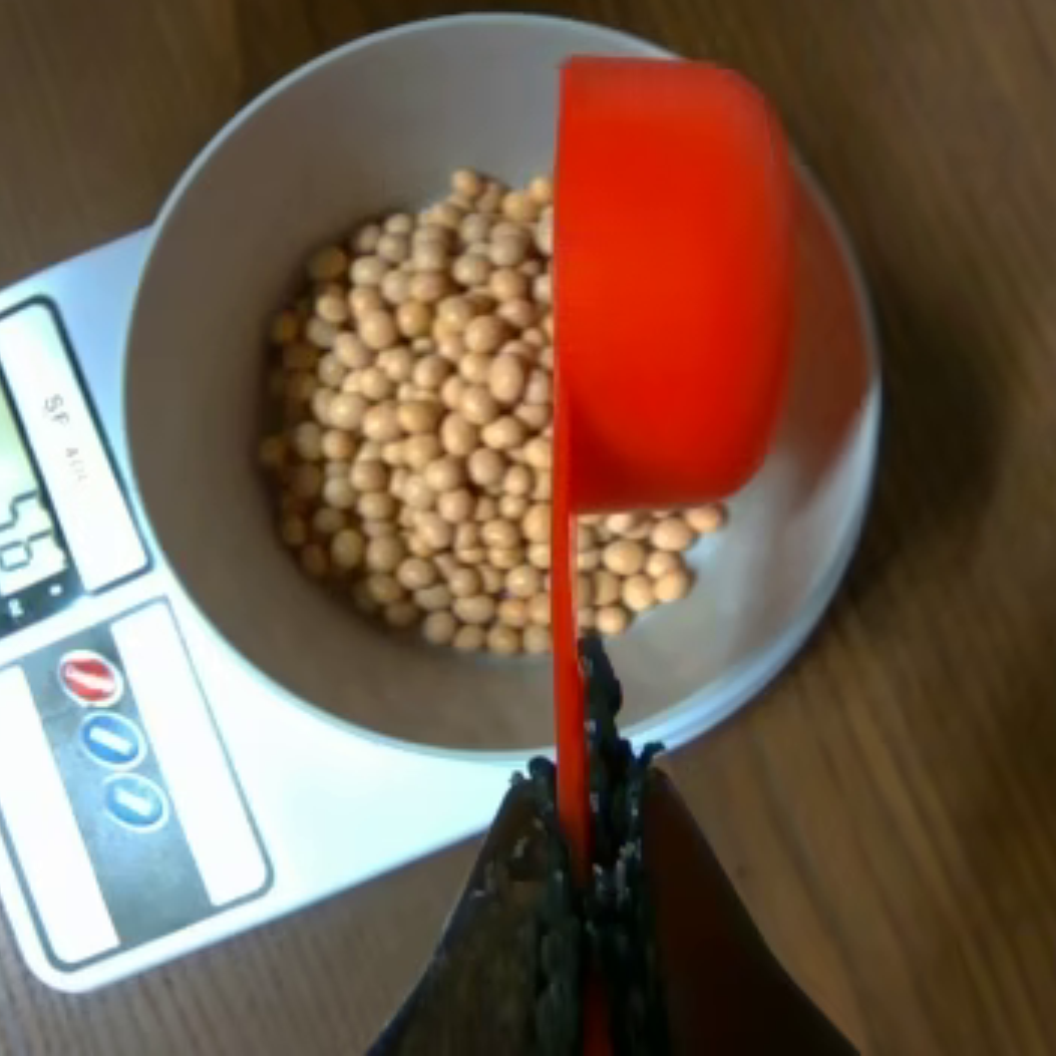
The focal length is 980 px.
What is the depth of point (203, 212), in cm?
15.9
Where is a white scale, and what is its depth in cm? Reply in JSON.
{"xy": [188, 804], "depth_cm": 20.9}
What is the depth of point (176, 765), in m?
0.21
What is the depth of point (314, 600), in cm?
17.6
